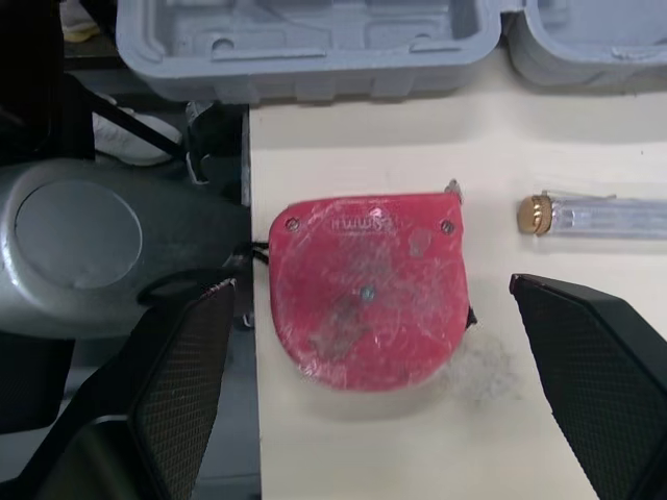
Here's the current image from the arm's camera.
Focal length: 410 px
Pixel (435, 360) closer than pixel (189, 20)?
Yes
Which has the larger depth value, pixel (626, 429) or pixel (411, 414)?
pixel (411, 414)
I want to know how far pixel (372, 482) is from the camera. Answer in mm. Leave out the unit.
125
